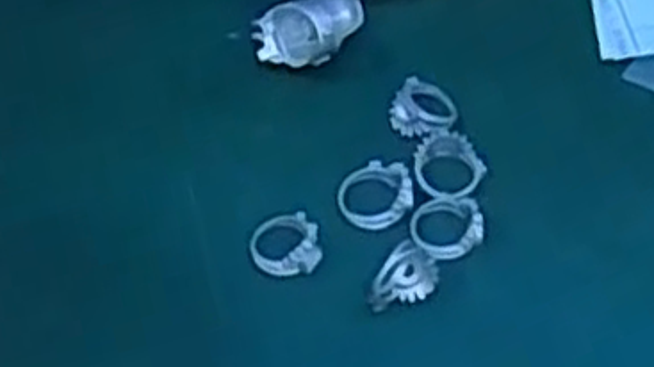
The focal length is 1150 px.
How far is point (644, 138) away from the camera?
0.378 meters

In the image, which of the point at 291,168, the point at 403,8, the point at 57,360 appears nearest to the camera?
the point at 57,360

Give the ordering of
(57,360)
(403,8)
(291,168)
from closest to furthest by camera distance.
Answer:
1. (57,360)
2. (291,168)
3. (403,8)

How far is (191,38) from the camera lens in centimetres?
41.5

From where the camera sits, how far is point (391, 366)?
0.340 metres

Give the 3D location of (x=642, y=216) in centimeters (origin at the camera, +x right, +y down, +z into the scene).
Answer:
(9.6, 1.0, 36.1)

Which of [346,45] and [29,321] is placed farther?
[346,45]

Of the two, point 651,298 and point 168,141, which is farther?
point 168,141

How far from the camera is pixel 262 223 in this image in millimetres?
363

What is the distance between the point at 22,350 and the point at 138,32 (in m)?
0.134

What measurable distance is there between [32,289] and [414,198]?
12.3 centimetres

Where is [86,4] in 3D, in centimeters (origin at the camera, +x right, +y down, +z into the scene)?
(-9.3, -6.9, 43.7)

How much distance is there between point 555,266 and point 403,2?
11.9 centimetres

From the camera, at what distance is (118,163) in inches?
15.11

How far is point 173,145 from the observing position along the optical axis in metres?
0.388

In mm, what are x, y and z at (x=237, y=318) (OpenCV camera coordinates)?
(-27, 41, 349)

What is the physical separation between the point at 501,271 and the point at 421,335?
32mm

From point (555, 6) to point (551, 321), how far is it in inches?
5.05

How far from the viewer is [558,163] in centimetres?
37.6

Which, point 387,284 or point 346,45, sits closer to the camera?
point 387,284

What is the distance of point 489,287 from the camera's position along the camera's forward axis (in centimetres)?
35.0

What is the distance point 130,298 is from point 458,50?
0.144m

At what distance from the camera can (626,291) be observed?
34.8 cm
